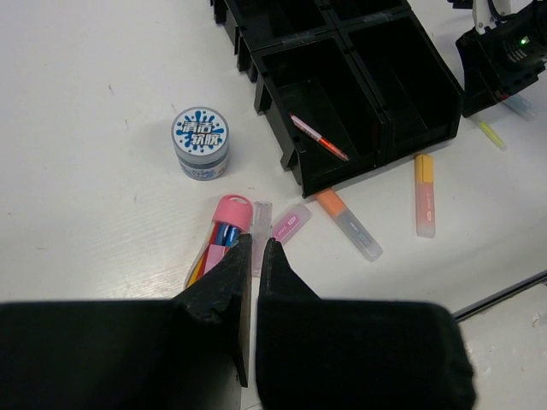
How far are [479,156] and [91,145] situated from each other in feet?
1.777

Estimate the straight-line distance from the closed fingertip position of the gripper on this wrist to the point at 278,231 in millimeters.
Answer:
258

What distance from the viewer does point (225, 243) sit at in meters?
0.372

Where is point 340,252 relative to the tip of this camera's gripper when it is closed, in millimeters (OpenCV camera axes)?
(91, 40, 276)

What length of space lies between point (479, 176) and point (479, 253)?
0.375 feet

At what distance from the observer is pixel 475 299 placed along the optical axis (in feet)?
1.414

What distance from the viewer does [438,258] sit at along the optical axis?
0.440 meters

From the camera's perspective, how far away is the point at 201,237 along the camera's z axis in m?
0.409

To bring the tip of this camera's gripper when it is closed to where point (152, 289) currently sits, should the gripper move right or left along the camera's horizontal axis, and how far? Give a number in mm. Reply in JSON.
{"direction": "left", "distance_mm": 133}

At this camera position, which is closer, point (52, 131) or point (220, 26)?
point (52, 131)

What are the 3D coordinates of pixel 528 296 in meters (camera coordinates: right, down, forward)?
(0.334, 0.116, 0.435)

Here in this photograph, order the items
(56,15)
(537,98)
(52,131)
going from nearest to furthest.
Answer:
(52,131) → (56,15) → (537,98)

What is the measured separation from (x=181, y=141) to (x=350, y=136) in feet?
0.764

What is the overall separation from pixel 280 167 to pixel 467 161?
0.277 metres

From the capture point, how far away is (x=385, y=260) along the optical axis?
430 mm

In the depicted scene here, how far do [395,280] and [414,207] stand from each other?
0.342 ft

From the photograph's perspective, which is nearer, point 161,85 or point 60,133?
point 60,133

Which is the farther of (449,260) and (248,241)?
(449,260)

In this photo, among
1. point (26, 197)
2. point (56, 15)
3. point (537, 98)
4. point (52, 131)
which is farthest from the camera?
point (537, 98)

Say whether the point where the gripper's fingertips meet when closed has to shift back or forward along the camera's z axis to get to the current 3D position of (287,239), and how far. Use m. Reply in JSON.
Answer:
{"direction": "forward", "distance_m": 0.266}

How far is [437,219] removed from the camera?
456 mm

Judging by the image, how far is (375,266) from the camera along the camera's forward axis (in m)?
0.426

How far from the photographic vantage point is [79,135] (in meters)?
0.424

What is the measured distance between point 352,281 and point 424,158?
0.201m

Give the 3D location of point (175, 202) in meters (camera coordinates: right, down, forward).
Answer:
(-0.121, -0.006, 0.417)

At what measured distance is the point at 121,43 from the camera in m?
0.469

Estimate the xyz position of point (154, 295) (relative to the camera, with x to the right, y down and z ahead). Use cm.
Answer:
(-13.7, 10.0, 38.4)
